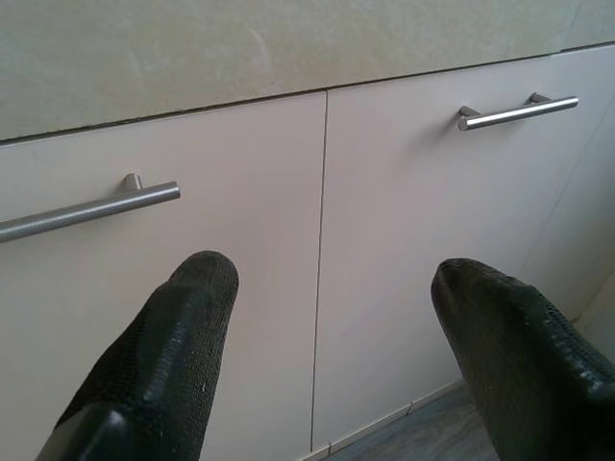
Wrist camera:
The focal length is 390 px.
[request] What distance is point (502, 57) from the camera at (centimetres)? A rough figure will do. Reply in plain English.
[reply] The depth of point (502, 57) is 34 cm.
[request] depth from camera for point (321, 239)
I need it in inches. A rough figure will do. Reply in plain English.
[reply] From where the picture was taken, point (321, 239) is about 15 in away.
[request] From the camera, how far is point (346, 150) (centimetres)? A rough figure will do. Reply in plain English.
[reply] Measured from the camera, point (346, 150) is 33 cm away.
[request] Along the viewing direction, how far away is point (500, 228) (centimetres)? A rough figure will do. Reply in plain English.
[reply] The camera sees point (500, 228) at a depth of 54 cm.
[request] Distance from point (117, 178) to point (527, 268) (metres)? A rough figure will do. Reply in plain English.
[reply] The distance from point (527, 268) to point (117, 178) is 0.65 m.
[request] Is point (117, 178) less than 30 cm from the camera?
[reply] Yep
